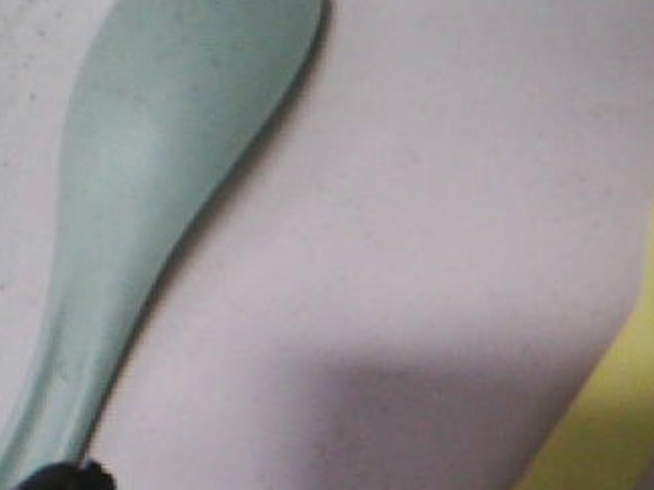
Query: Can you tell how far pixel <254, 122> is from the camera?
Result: 16.7 centimeters
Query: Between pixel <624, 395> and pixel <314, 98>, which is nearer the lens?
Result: Pixel <624, 395>
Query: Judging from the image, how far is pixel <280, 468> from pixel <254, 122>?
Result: 5.8 centimeters
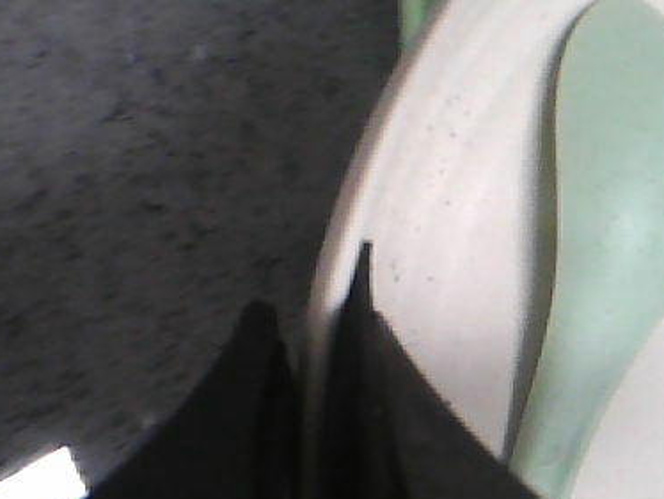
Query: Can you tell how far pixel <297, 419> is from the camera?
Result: 11.7 centimeters
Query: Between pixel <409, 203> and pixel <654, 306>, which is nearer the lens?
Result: Pixel <409, 203>
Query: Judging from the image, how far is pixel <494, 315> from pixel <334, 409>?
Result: 5.9 centimeters
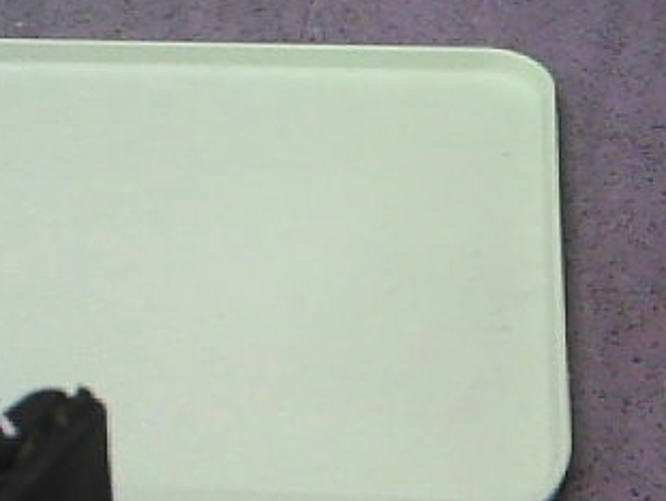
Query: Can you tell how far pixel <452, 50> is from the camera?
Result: 50.1 centimeters
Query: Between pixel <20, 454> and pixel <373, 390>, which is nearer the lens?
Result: Pixel <20, 454>
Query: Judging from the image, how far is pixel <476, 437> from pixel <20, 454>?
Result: 25.9 centimeters
